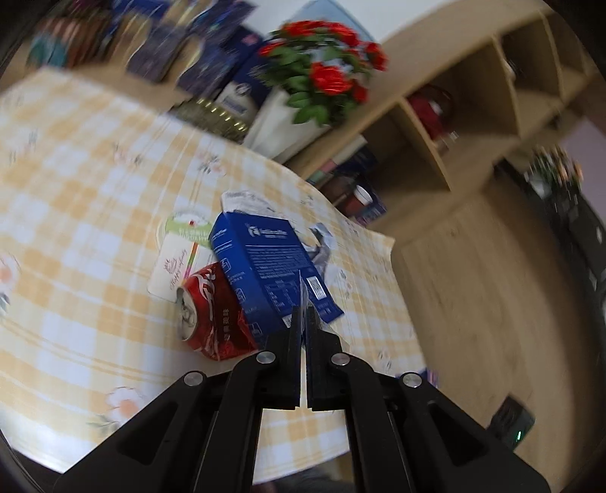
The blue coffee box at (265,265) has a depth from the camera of 23.4 cm.
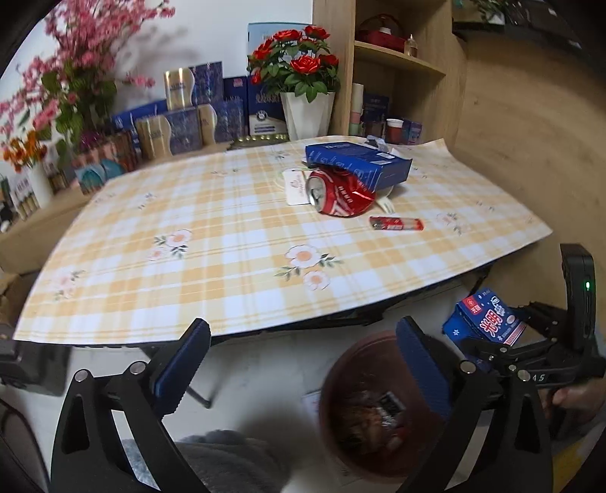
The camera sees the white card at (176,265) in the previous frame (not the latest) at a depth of 21.0 cm.
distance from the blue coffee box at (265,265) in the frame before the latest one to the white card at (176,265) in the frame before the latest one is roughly 9.3 cm
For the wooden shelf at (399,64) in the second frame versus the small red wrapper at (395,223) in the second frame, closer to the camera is the small red wrapper.
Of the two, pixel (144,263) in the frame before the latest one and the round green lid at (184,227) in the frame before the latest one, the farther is the round green lid at (184,227) in the frame before the latest one.
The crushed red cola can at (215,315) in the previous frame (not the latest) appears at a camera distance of 19.8 cm.
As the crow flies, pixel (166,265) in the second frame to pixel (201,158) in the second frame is 41.5 cm.
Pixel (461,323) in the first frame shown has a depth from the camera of 61.0 cm.
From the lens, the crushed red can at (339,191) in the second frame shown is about 31.5 cm away.
